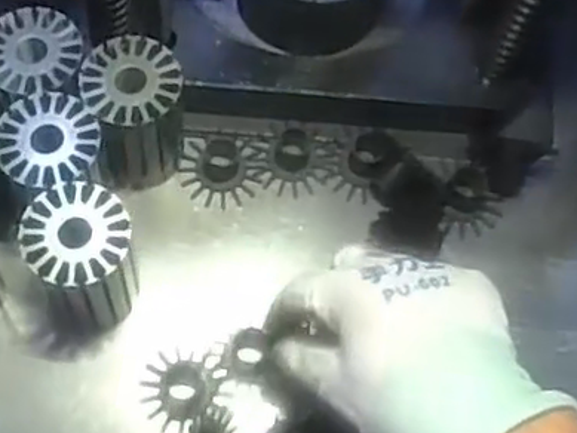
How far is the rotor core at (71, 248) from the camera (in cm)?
50.3
